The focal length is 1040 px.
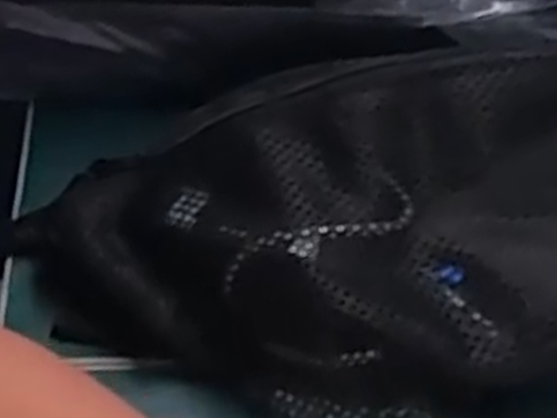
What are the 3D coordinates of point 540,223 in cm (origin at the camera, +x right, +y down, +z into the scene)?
(9.5, 0.5, 37.5)

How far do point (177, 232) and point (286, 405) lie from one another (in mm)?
73

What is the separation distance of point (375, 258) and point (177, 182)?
0.08 m

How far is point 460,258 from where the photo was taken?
36.7cm

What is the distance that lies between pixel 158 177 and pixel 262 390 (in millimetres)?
88

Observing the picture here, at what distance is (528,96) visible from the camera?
391 millimetres

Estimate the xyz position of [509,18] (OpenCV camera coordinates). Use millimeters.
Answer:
(101, -83, 451)

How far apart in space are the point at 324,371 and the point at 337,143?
0.08 meters

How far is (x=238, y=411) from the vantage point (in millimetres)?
377

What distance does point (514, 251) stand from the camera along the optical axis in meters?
0.37

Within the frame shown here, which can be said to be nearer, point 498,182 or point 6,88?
point 498,182

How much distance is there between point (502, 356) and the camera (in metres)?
0.35

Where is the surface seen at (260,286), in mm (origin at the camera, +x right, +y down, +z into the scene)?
(-6, 27, 363)

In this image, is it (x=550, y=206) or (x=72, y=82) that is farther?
(x=72, y=82)

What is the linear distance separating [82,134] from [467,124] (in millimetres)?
188

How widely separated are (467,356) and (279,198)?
88mm

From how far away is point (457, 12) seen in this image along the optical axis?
44.8cm

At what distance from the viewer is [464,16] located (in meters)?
0.45

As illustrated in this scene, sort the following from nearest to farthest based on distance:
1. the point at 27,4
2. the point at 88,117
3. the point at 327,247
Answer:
the point at 327,247, the point at 27,4, the point at 88,117

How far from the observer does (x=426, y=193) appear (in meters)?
0.38

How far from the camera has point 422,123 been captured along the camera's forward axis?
15.02 inches

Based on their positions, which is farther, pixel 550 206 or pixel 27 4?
pixel 27 4

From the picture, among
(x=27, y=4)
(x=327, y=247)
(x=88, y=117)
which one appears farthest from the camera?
(x=88, y=117)
